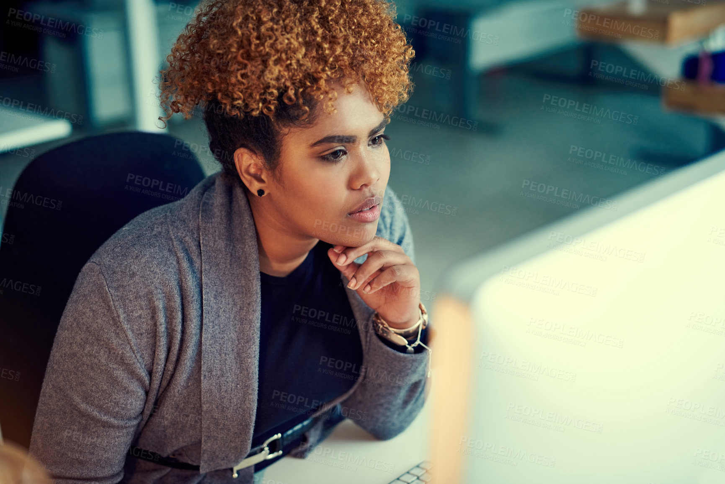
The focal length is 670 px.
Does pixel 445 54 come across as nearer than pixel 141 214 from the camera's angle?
No

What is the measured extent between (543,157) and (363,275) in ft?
11.0

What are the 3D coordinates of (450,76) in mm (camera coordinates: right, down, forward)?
(705, -1316, 5363)

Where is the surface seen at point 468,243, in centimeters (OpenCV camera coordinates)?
(52, 1, 328)

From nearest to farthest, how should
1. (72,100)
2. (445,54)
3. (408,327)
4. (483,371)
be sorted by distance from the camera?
(483,371) < (408,327) < (72,100) < (445,54)

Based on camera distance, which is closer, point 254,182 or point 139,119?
point 254,182

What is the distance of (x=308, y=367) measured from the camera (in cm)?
119

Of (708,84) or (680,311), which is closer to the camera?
(680,311)

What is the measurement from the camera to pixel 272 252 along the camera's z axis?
1.16m

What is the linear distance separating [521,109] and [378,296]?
4140mm

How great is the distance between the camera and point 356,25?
1.02 metres

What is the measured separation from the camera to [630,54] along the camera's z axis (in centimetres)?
604

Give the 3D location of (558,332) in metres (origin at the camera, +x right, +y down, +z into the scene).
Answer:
(0.12, 0.06, 0.43)

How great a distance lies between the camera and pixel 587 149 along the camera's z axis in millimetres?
4230

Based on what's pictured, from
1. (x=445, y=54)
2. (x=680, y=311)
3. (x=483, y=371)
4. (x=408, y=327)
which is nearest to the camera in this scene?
(x=483, y=371)

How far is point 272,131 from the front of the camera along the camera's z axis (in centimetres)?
101

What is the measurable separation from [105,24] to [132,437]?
140 inches

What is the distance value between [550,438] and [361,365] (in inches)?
30.9

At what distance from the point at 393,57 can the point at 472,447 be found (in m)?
0.76

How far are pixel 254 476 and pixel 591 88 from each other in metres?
4.96

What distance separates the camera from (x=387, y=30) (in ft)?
3.49

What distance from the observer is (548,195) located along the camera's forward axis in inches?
147

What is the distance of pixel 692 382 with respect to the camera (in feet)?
1.84
